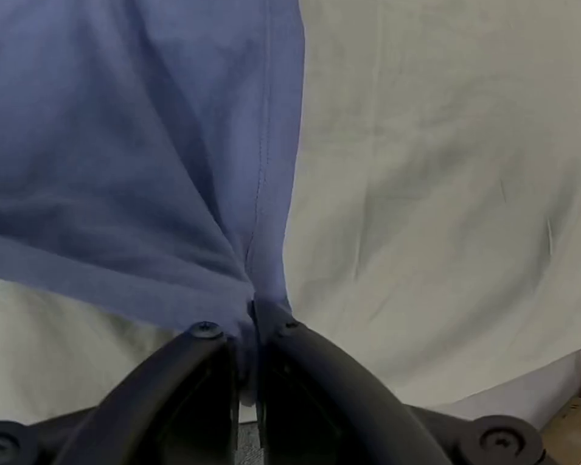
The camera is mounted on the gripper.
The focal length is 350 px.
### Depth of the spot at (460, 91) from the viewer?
~19.1cm.

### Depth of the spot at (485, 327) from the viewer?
~16.7cm.

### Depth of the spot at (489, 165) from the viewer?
~18.6cm.

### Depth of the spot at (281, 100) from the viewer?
~15.5cm.

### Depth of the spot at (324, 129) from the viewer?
~16.4cm.

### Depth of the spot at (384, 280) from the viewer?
~15.8cm.

